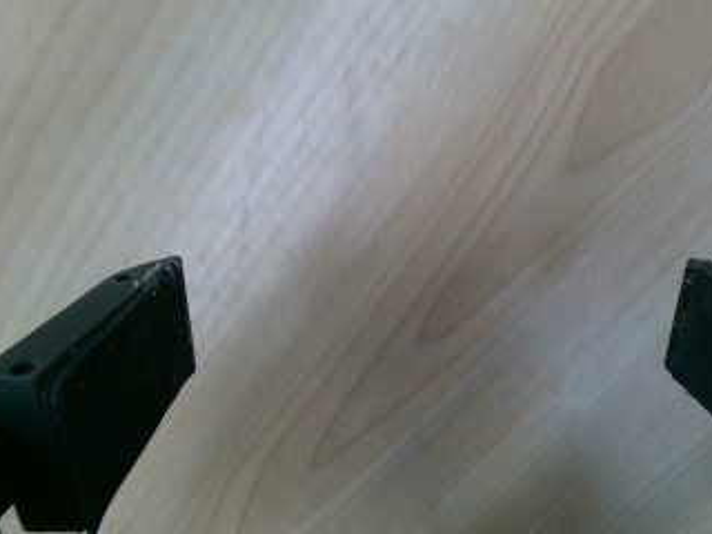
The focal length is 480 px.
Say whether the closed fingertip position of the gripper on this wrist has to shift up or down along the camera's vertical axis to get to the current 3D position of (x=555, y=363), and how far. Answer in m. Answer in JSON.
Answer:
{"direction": "down", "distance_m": 0.024}

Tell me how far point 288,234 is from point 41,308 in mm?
79

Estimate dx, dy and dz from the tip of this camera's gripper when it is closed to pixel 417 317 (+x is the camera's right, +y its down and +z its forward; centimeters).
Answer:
(0.1, 1.1, 1.9)

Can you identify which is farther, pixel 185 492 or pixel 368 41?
pixel 185 492

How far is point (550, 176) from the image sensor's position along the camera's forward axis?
0.387 feet

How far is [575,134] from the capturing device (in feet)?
0.378

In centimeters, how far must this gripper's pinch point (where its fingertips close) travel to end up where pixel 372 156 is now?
3.4

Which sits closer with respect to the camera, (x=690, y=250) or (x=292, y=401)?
(x=690, y=250)

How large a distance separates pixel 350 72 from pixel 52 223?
0.095 metres

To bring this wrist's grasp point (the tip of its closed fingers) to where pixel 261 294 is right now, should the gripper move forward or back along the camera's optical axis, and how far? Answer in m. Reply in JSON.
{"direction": "forward", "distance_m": 0.024}

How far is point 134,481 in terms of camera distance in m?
0.153

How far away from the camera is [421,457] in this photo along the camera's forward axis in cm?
13.8

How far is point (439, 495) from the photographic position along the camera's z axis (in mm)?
139

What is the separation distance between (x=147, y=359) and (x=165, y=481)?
0.303ft

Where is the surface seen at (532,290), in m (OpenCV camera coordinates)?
(0.046, 0.006, 0.124)

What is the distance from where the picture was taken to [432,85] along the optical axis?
0.118m

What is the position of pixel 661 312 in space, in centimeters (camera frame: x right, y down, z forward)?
(7.9, 1.2, 12.1)

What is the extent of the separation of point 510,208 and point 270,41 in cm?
7.4

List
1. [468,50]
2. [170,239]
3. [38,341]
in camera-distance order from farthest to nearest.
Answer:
[170,239]
[468,50]
[38,341]

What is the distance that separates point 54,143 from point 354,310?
95 mm

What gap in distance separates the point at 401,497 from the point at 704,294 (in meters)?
0.100

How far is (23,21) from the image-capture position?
0.131 m

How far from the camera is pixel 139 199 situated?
0.445 ft

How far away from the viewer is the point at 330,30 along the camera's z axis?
119 millimetres

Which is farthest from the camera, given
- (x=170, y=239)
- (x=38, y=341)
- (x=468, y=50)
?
(x=170, y=239)

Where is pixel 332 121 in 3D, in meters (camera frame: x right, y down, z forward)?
(-0.006, -0.037, 0.123)

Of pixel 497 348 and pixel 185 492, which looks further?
pixel 185 492
